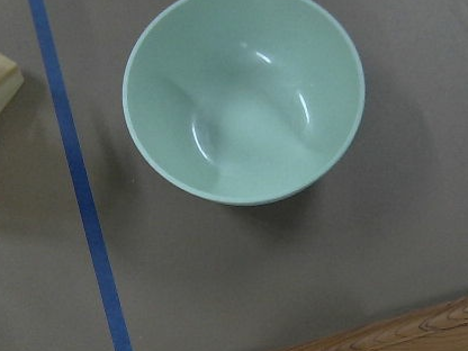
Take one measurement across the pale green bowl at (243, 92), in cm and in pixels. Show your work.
Actual size: about 13.4 cm
Edge pixels: (122, 93), (365, 93)
Size in pixels = 365 - 122 = 243 px
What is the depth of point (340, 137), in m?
0.290
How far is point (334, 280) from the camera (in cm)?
32.0
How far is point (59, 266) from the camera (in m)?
0.326
